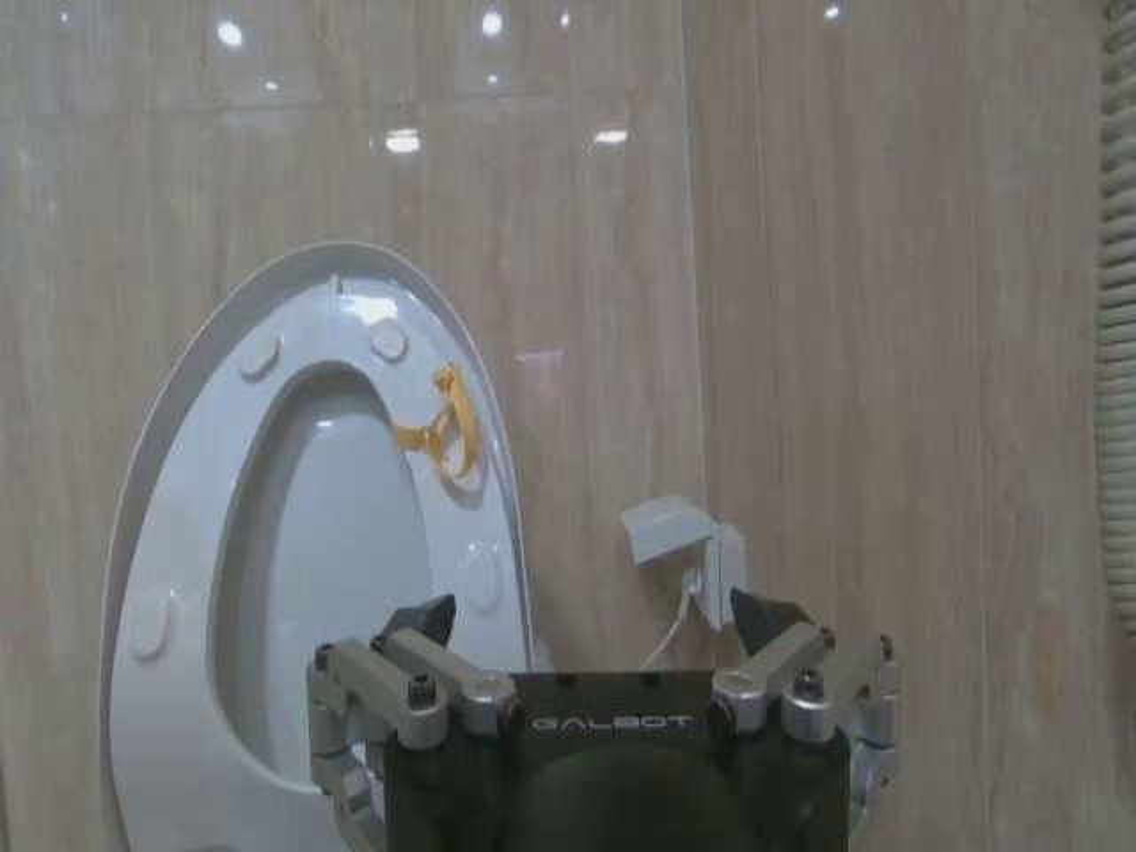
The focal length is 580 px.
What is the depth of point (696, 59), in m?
0.816
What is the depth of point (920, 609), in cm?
42.4
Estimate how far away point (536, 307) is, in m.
0.864
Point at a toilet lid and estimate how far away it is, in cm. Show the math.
Position in the image: (281, 522)
Edges: (112, 547), (520, 547)
Size in pixels = 520 - 112 = 408 px
Physical size ≈ 36.5 cm
Distance = focal length × physical size / size in pixels = 580 × 36.5 / 408 = 51.9 cm
